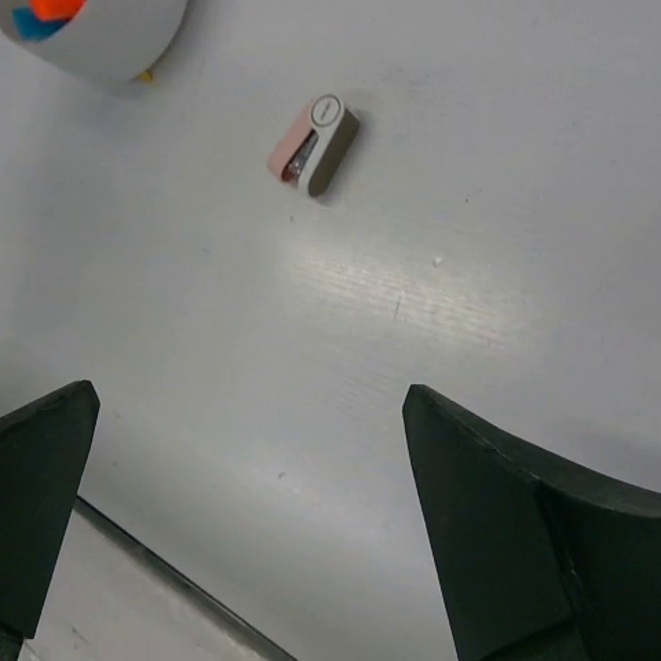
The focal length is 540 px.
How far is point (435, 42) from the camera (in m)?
0.338
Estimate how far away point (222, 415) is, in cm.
40.2
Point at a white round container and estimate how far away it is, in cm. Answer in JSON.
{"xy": [113, 40], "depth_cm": 40.4}
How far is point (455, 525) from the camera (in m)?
0.109
